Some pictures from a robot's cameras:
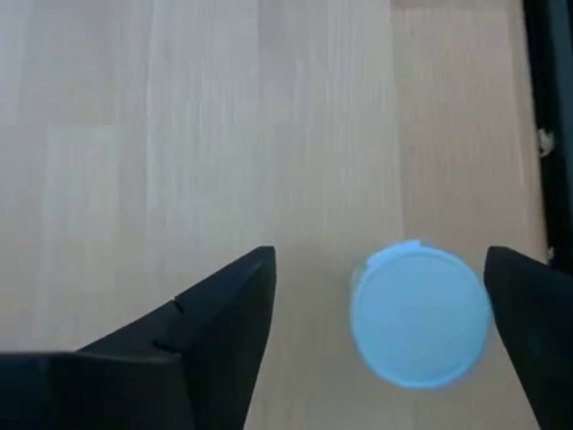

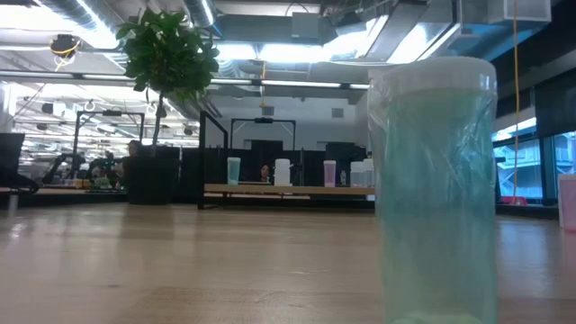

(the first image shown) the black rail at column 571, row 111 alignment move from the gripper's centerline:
0.070 m to the right, then 0.032 m up
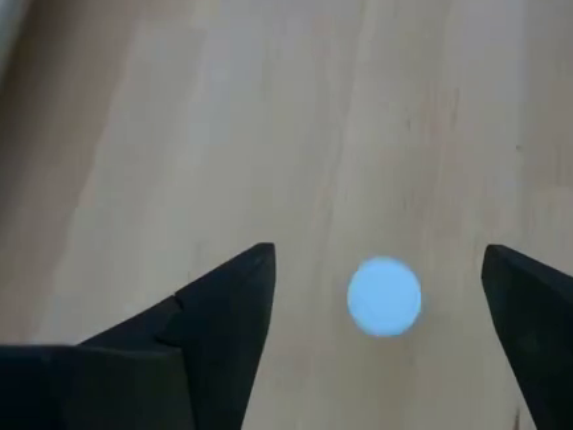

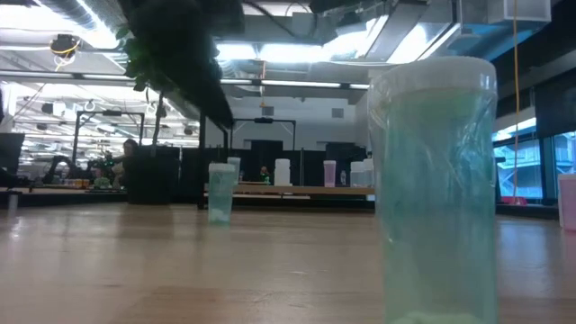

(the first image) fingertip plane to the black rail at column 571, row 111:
0.053 m
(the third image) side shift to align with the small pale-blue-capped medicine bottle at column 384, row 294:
0.006 m to the right
